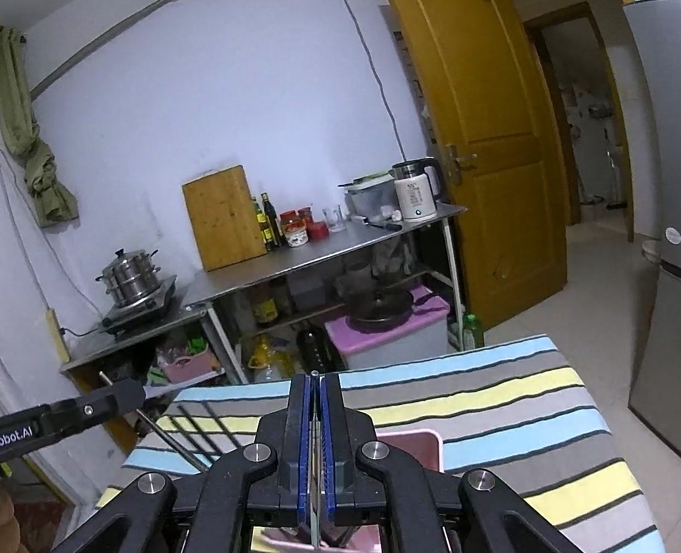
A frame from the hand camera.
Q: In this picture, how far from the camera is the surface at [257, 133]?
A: 1.49 m.
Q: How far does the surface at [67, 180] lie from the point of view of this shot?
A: 1.25 m.
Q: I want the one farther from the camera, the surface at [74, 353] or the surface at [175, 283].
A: The surface at [175, 283].
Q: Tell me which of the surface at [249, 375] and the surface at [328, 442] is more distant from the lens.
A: The surface at [249, 375].
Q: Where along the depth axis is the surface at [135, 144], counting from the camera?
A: 1.34 m.
